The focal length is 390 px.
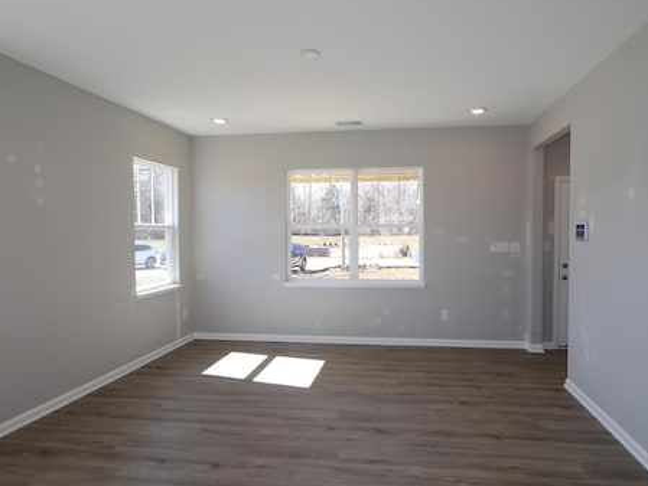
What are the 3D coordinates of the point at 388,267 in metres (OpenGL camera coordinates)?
(0.83, -0.31, -4.82)

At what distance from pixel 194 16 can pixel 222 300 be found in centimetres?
352

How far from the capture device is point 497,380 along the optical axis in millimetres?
3492

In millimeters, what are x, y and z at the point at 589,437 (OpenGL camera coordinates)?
(1769, -1294, -2458)

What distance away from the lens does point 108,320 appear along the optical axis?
3.78m

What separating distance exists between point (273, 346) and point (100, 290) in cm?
193

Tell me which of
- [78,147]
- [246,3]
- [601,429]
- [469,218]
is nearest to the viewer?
[246,3]

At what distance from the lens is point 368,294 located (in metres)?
4.75

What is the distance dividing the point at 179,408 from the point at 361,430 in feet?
4.78

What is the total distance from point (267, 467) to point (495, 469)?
1.32 m

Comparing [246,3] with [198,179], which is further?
[198,179]

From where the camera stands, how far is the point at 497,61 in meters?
2.65

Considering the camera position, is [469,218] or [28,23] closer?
[28,23]

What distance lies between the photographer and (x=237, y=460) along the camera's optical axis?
2.42 metres

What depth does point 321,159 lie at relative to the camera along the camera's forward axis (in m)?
4.81

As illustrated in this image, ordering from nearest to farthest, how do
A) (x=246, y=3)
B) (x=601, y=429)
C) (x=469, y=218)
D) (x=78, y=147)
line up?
(x=246, y=3) → (x=601, y=429) → (x=78, y=147) → (x=469, y=218)

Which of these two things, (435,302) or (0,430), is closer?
(0,430)

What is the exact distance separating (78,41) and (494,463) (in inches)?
143

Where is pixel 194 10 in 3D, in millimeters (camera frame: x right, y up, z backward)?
(-687, 1252, -2180)

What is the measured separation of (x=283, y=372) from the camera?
3877 millimetres

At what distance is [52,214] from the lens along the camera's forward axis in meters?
3.19

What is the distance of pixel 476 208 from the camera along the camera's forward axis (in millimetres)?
4443

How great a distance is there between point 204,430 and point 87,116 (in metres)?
2.74
